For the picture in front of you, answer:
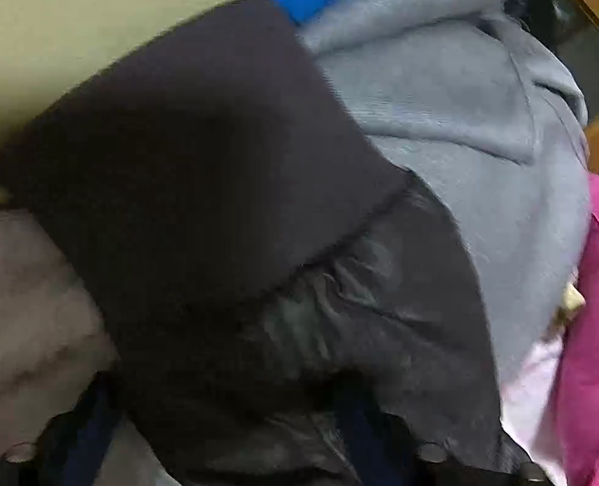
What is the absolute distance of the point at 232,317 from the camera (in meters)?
0.107

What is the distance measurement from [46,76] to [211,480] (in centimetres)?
13.7

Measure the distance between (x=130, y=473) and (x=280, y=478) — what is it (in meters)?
0.053

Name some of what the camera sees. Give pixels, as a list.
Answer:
- jacket sleeve cuff [187,166]

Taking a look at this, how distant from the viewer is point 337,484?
0.387 feet

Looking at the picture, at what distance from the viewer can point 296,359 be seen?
11.6 cm

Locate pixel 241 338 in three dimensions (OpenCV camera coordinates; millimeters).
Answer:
(-17, 28, 108)

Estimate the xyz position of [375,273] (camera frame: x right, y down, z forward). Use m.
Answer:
(0.026, 0.010, 0.129)

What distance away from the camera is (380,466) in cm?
8.0

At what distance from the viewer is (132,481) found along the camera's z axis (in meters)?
0.097

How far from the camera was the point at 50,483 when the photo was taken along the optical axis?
5.7cm

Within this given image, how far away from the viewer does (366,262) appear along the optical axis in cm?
12.7

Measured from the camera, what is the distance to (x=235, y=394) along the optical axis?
10.9 cm

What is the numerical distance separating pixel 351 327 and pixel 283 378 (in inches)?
1.12
